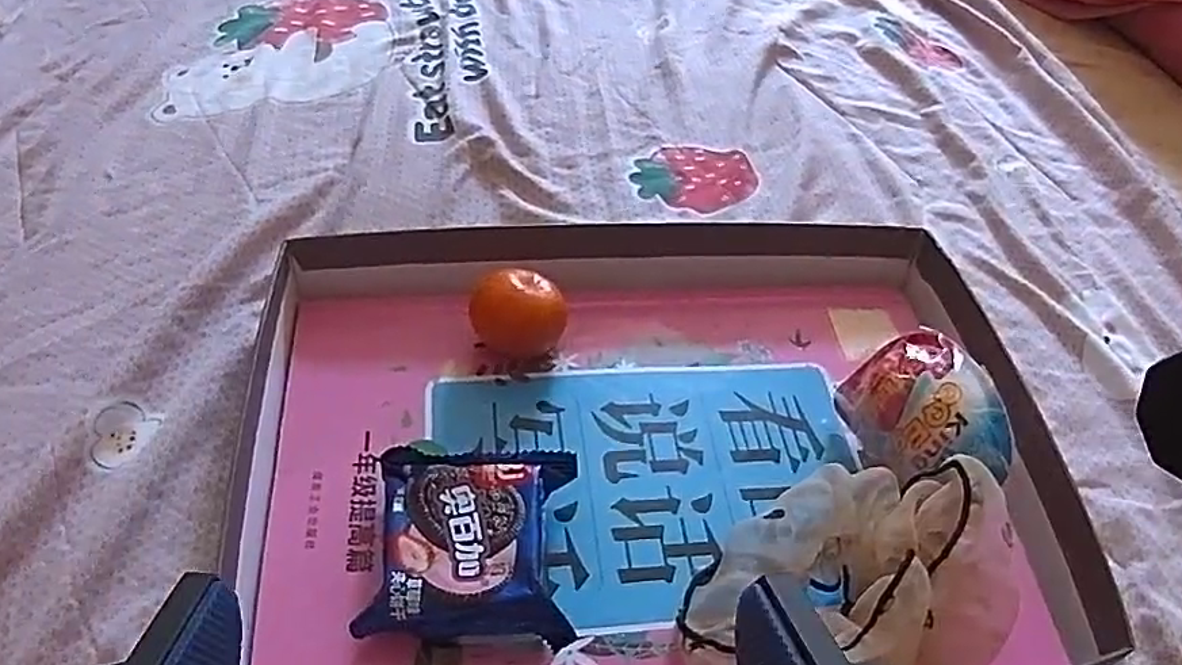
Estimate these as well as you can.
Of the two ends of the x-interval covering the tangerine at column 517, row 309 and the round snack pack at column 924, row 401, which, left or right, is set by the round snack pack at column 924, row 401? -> right
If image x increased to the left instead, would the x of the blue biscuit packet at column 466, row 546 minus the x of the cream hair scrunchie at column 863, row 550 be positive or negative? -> positive
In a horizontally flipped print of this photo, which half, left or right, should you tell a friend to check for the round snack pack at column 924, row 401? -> left
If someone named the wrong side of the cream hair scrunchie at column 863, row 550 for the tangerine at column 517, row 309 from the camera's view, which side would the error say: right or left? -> right
